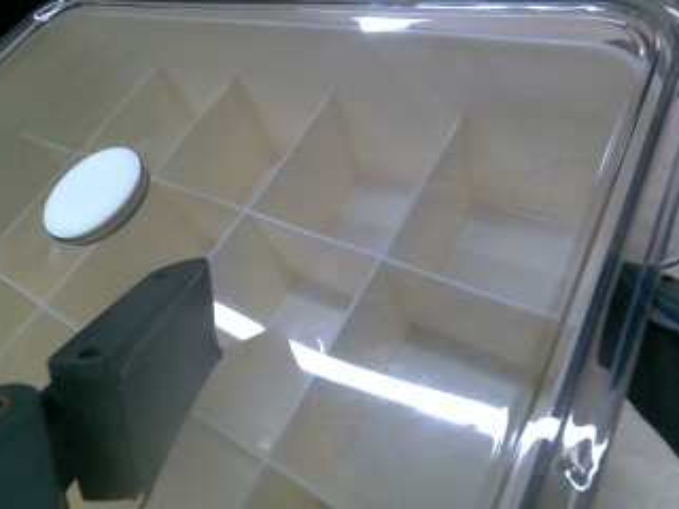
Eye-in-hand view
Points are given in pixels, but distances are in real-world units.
Pixel <635, 348> and pixel <49, 56>: distance? Approx. 29.3 cm
Pixel <60, 217> and pixel <49, 56>: how much farther off is the second one? Approx. 10.5 cm
What distance is there between pixel <302, 177> and pixel <567, 158>? Approx. 9.8 cm
Tell me: pixel <567, 158> or pixel <18, 151>, which is nearer the camera? Pixel <567, 158>
Range to pixel <635, 348>? Approx. 6.6 cm
From the camera's point of view, which is nearer: pixel <302, 177> or pixel <141, 181>? Pixel <141, 181>
What is the distance between pixel <18, 151> and pixel <60, 217>, measured point to point? Approx. 14.2 cm
